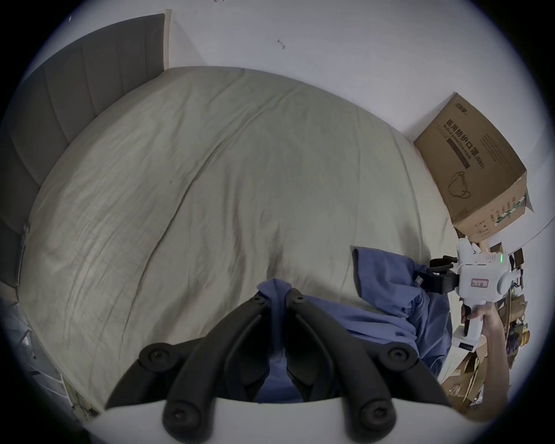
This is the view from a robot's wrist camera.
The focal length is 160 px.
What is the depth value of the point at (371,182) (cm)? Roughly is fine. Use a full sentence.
The point at (371,182) appears at a camera distance of 33 cm.

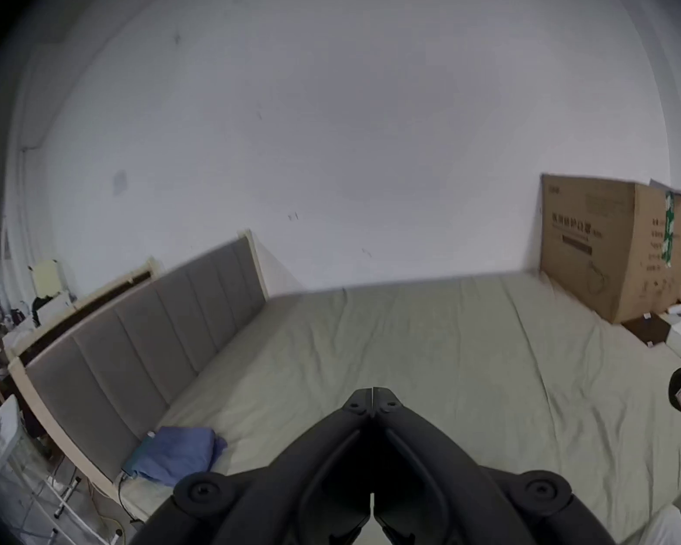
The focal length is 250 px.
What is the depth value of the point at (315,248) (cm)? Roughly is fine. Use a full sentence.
The point at (315,248) appears at a camera distance of 123 cm.

